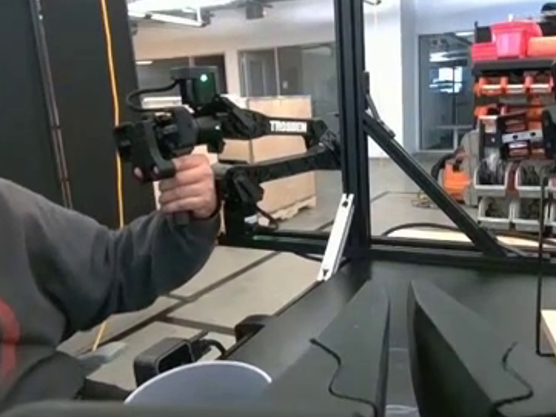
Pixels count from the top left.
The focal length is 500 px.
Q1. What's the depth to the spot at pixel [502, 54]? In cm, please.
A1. 237.9 cm

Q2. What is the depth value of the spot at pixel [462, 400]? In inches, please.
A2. 2.6 in

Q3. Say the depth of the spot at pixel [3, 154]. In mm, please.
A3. 2262 mm

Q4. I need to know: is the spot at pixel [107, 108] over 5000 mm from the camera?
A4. no

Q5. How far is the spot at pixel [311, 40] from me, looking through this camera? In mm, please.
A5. 5005 mm

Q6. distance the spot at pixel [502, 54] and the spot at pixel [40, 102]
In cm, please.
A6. 218.0 cm

